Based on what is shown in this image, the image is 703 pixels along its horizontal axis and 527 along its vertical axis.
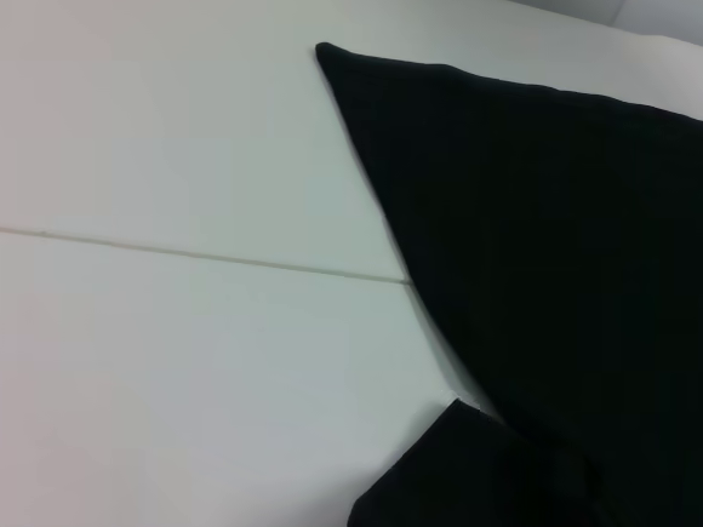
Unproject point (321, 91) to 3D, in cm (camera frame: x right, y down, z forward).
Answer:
(-2.1, -12.3, 53.1)

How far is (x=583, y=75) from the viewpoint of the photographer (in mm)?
740

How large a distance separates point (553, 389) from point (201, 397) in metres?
0.167

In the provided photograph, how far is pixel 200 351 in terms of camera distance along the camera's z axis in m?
0.308

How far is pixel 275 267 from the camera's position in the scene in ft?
1.208

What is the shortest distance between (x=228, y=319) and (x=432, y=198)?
0.577 feet

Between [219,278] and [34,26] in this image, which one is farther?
[34,26]

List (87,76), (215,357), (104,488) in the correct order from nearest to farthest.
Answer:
(104,488)
(215,357)
(87,76)

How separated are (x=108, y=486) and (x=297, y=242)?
17.1cm

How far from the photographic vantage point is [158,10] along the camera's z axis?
0.554m

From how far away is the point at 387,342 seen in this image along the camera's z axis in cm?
34.8

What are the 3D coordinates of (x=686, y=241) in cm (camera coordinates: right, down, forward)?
(22.7, -1.5, 51.1)

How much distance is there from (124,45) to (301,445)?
328 mm

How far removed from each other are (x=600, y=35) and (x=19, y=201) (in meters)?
0.733

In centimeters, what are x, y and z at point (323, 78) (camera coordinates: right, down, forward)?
(-2.1, -13.7, 55.0)

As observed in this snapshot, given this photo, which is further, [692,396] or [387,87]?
[387,87]

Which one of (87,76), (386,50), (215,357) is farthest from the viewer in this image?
(386,50)

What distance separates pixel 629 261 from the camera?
0.468 meters

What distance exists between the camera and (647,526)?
30.2 centimetres

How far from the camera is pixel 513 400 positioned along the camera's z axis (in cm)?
33.9

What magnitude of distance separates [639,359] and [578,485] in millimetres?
112

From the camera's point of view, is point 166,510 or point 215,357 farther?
point 215,357

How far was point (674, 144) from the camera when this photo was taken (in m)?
0.631
